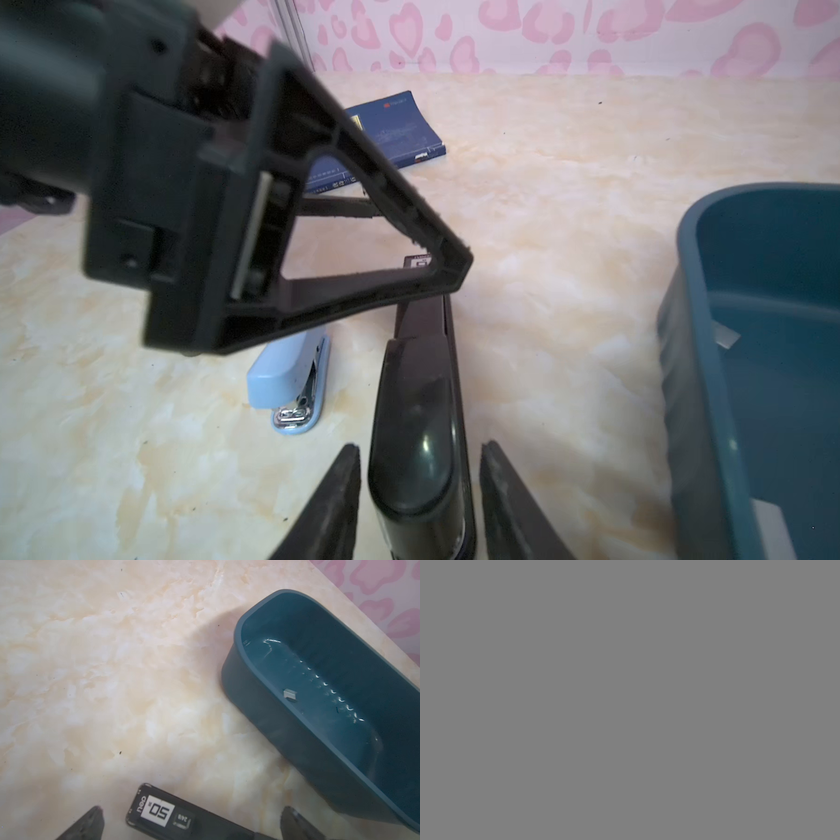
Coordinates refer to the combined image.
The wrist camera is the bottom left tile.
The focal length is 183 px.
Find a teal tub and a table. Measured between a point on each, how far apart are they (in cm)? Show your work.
Teal tub: pixel (247, 707), depth ≈ 19.9 cm
Table: pixel (78, 663), depth ≈ 19.1 cm
Offset in the image plane ≈ 18.4 cm
Depth offset = 19.9 - 19.1 = 0.8 cm
Straight-line distance = √(offset in the image plane² + depth offset²) = √(18.4² + 0.8²) = 18.4 cm
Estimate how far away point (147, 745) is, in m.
0.18
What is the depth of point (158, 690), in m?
0.20
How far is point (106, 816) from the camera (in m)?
0.15
